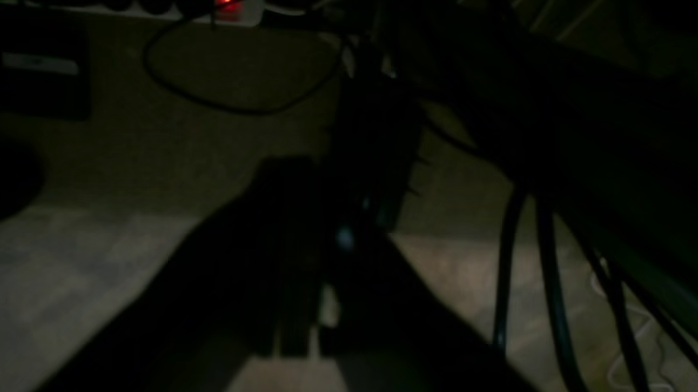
The spot at [59, 267] sits 75.7 centimetres from the camera.
The photo places the spot at [36, 235] at a depth of 72.2 centimetres.
From where the picture was taken, the spot at [559, 299] is about 23.3 centimetres away.
Out of the spot at [636, 387] and the spot at [312, 383], closest to the camera is the spot at [636, 387].
In this image, the depth of the spot at [8, 67] is roughly 55.8 centimetres.
The photo places the spot at [225, 83] at a depth of 65.8 centimetres.
